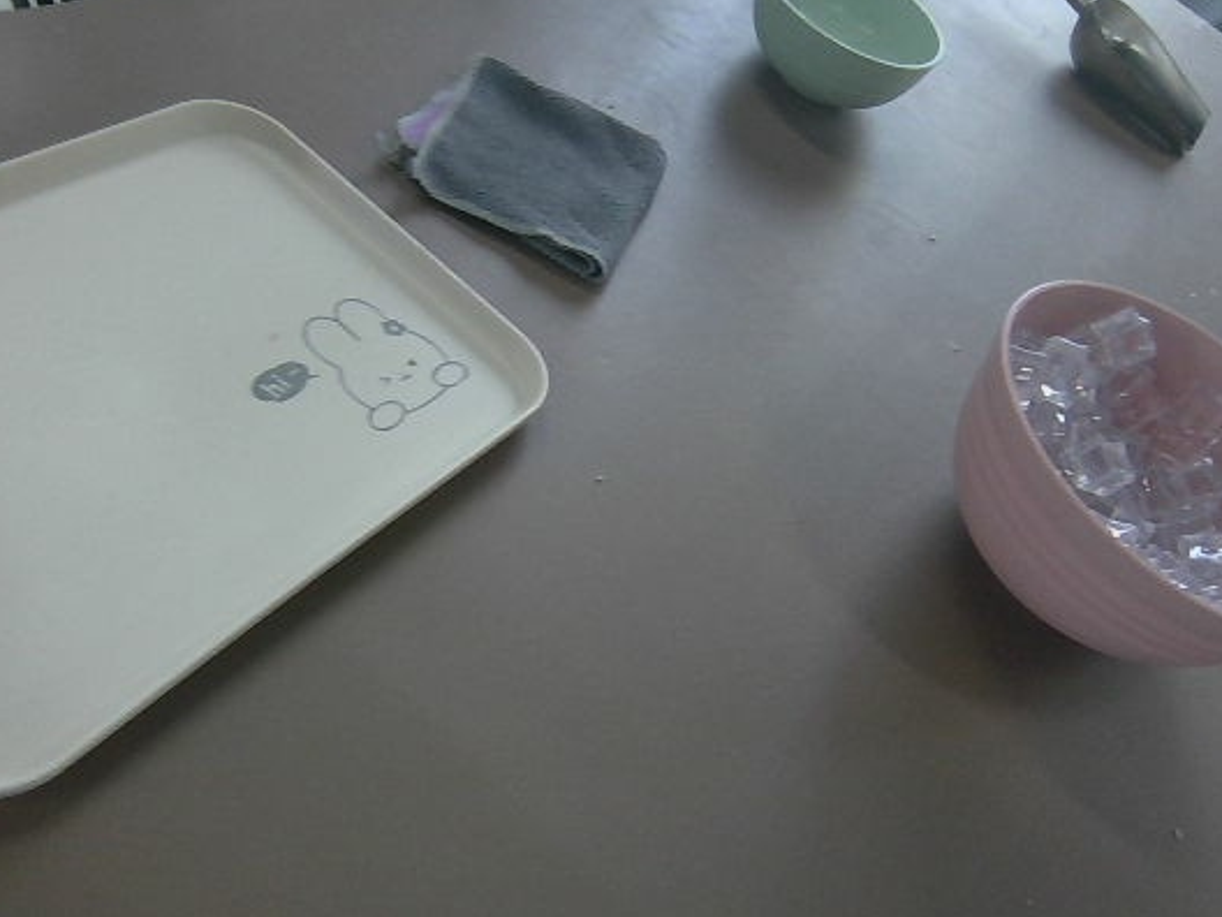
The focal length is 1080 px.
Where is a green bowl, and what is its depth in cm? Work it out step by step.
Location: (845, 17)
Endpoints: (762, 45), (943, 45)
Size in the image = 943 − 762 = 181 px
Real size ≈ 11.0 cm
Distance from the camera = focal length × real size ÷ size in the image = 1080 × 11.0 ÷ 181 = 65.6 cm
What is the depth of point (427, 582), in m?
0.404
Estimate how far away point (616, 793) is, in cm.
38.2
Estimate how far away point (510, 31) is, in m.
0.581
